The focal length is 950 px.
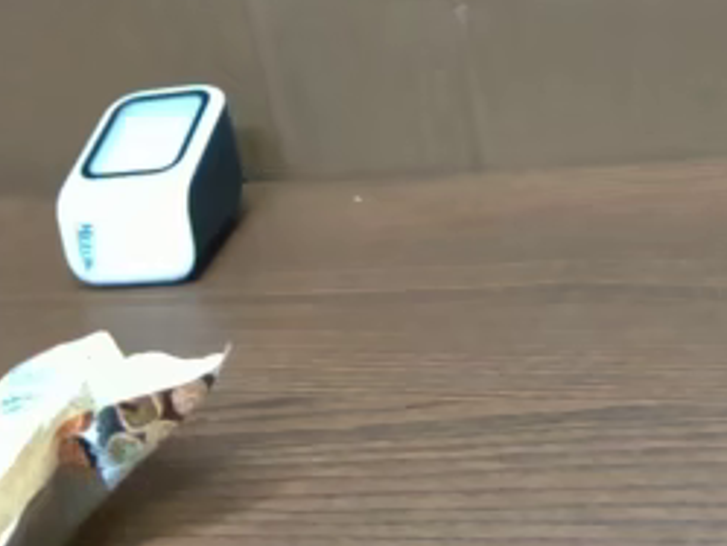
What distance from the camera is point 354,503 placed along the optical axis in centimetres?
38.3

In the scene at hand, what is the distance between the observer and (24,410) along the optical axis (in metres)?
0.37

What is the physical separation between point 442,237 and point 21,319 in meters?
0.26

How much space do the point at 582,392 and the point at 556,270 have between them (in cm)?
11.0

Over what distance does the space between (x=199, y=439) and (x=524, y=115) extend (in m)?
0.31

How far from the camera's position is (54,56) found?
0.73 metres

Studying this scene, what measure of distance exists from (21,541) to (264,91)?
402mm

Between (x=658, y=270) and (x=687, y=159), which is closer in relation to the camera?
(x=658, y=270)

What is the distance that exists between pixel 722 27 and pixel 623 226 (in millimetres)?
138

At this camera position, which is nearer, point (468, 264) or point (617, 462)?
point (617, 462)

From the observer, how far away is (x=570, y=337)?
45.2 cm

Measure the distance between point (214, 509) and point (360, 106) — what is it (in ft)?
1.12

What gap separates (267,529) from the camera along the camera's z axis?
38.0cm

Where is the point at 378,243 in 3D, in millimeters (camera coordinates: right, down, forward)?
(10, -19, 582)

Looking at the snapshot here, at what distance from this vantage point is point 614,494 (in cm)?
35.8

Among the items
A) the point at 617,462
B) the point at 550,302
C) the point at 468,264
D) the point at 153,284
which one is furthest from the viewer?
the point at 153,284

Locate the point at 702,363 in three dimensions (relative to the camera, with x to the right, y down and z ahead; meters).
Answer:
(0.149, 0.039, 0.414)

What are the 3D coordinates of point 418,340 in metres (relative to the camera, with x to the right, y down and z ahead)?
(0.028, 0.033, 0.476)

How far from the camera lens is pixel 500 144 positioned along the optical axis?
0.64 metres

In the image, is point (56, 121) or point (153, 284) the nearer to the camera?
point (153, 284)

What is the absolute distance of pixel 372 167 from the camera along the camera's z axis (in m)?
0.68

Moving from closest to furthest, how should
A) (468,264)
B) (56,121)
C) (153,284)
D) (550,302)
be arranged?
1. (550,302)
2. (468,264)
3. (153,284)
4. (56,121)

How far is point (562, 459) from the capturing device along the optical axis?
38.0 cm
